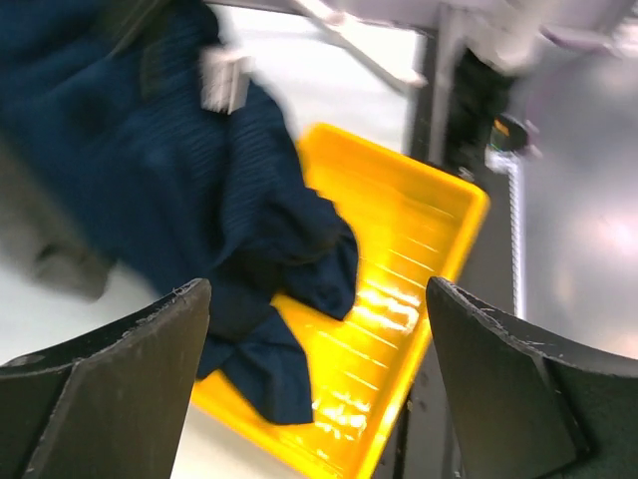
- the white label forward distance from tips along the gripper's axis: 12.9 centimetres.
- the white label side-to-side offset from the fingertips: 5.0 centimetres left.
